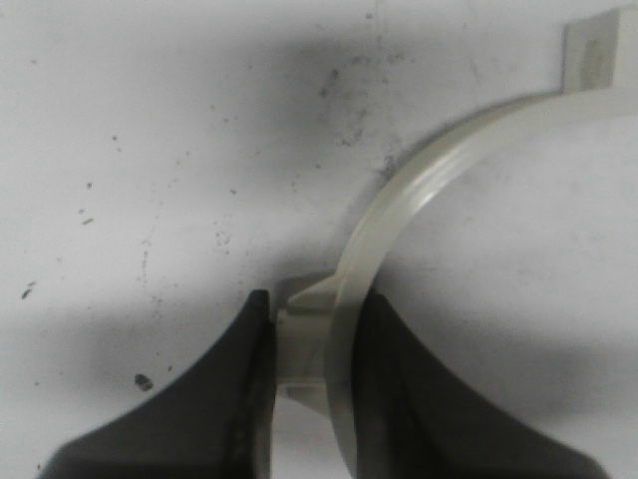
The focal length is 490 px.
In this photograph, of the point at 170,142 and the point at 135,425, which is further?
the point at 170,142

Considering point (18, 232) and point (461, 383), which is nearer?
point (461, 383)

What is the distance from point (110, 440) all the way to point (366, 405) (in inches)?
2.35

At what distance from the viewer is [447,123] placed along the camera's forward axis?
0.398ft

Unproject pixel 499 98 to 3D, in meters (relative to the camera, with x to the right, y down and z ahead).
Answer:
(0.044, -0.029, 0.120)

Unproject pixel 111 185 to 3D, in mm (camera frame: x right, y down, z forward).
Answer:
(-53, -8, 124)

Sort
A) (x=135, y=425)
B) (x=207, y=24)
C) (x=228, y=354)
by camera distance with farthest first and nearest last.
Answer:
(x=207, y=24) → (x=228, y=354) → (x=135, y=425)

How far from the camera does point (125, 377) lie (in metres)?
0.132

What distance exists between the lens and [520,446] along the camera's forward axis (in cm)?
6.4

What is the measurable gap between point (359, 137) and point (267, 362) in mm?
58

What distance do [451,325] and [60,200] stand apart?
106mm

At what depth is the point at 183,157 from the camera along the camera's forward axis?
12.3cm

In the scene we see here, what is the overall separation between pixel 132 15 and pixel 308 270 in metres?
0.075

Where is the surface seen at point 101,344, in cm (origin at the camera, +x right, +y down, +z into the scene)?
(-5.8, 3.4, 13.1)

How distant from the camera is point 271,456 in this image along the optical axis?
4.97 inches

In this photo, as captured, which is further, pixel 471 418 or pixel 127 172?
pixel 127 172

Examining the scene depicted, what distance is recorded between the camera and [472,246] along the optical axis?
127mm

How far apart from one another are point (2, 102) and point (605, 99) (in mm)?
142

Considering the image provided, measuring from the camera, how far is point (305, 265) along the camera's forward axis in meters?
0.127

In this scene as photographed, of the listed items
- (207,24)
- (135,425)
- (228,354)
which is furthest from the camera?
(207,24)

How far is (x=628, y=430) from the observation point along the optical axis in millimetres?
135

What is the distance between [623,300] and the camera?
12.9 cm
